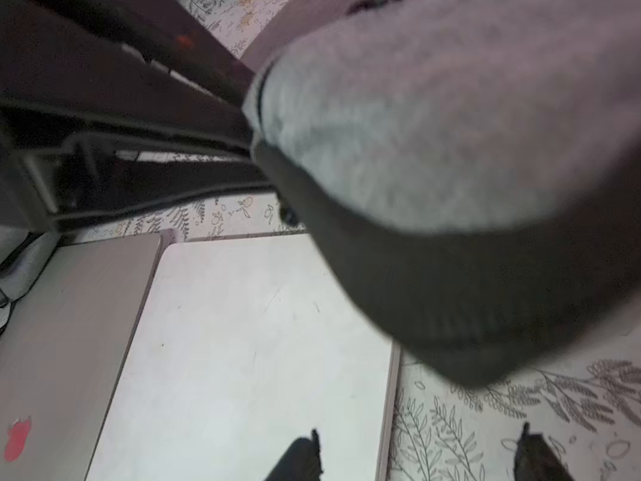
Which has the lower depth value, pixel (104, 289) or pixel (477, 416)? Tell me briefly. Should be pixel (477, 416).
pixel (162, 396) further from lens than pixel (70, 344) no
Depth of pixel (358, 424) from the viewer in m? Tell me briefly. 0.193 metres, roughly.
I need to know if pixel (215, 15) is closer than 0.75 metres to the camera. yes
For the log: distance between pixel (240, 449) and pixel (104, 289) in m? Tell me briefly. Roughly 0.208 metres.
